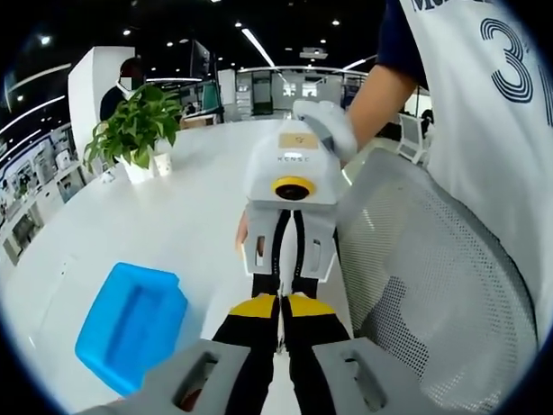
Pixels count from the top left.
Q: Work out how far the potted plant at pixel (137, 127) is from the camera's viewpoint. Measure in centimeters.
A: 40.2 cm.
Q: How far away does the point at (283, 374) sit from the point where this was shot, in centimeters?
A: 14.0 cm.
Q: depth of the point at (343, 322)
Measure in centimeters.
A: 18.7 cm.
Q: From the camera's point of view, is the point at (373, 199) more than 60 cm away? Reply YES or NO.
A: NO.
